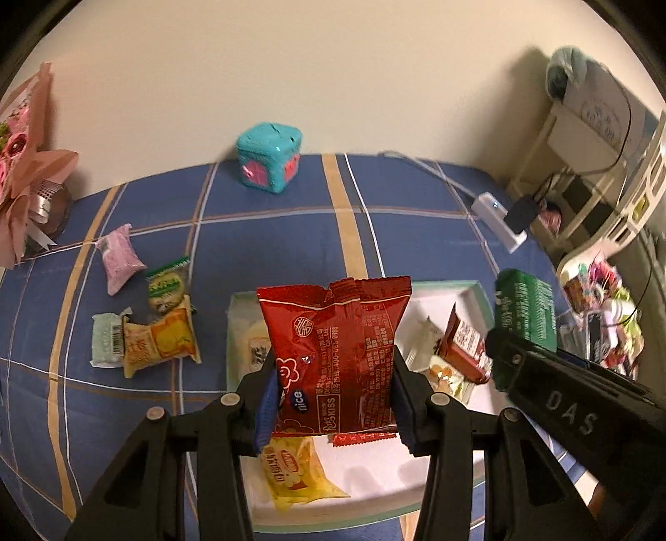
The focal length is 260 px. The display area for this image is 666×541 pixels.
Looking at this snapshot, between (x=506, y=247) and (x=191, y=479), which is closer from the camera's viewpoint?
(x=191, y=479)

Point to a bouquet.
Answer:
[25, 183]

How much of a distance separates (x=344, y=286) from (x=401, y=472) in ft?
0.699

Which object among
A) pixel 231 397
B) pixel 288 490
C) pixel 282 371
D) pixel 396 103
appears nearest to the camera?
pixel 231 397

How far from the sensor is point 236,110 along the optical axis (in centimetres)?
32.6

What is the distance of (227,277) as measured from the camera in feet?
0.923

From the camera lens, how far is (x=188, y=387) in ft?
0.708

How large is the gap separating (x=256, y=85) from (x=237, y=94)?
32 mm

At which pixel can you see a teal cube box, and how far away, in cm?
(268,156), 30.1 cm

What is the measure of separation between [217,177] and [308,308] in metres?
0.377

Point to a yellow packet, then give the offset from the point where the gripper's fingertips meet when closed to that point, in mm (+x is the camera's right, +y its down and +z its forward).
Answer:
(291,465), offset (-30, 98, 23)

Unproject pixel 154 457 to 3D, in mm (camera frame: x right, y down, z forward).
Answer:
(-47, 46, 44)

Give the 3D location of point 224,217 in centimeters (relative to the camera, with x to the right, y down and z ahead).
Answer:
(-15.0, -9.5, 32.7)

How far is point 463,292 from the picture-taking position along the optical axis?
0.300 meters

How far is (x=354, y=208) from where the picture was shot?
361 millimetres

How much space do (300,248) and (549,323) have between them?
0.273 meters

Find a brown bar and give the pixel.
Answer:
(464,341)

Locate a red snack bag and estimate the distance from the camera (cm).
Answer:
(333,354), 9.6 cm

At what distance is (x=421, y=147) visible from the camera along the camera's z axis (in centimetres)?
45.1

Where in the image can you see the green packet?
(526, 316)

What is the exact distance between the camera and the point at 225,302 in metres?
0.266

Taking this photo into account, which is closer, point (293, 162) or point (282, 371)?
point (282, 371)

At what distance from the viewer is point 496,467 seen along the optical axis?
0.049m
